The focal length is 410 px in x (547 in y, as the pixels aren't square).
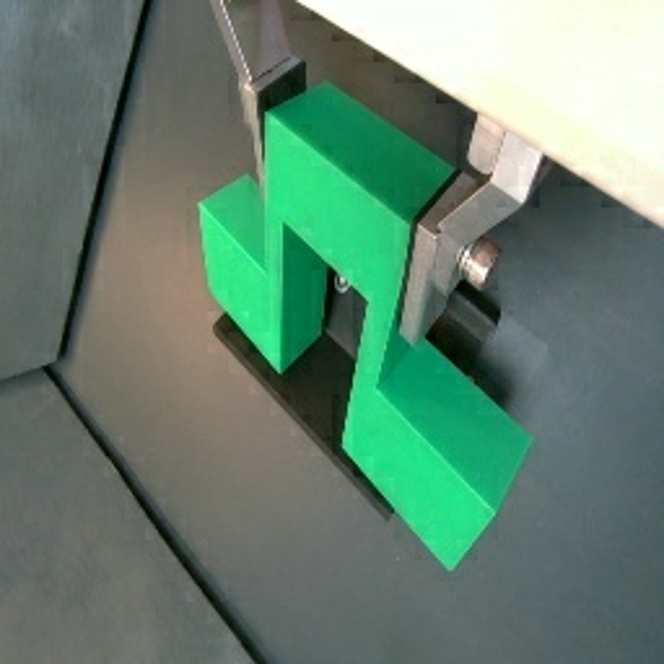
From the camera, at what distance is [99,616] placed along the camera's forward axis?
0.279m

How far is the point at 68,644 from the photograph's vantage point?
0.272 meters

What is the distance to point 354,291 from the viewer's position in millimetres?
219

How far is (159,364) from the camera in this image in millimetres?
296

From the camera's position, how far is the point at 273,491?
0.263 m

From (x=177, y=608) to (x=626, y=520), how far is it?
27.4 centimetres

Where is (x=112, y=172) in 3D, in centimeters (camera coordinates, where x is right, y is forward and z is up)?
(-15.7, 29.8, 8.9)

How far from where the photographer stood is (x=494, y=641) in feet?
0.695

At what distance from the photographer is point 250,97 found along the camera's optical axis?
0.135m

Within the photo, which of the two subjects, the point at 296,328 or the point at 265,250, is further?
the point at 296,328

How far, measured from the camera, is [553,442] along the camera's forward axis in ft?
0.627

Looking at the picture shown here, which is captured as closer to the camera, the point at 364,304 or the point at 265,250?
the point at 265,250

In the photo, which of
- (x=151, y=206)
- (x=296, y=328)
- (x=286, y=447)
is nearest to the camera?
(x=296, y=328)

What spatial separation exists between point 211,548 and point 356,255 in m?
0.230

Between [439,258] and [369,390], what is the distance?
0.060 meters

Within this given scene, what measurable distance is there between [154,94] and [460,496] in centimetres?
26.8

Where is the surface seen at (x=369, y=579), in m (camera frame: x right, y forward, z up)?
(0.027, 0.240, -0.111)

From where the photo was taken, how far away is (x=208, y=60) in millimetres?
253

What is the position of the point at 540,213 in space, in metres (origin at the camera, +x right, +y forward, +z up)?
(0.099, 0.185, 0.041)

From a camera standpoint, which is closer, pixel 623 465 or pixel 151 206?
pixel 623 465

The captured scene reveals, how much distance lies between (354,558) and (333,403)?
83 millimetres

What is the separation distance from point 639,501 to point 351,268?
156mm

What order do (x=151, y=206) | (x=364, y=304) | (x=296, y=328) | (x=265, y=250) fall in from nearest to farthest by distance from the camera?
1. (x=265, y=250)
2. (x=296, y=328)
3. (x=364, y=304)
4. (x=151, y=206)
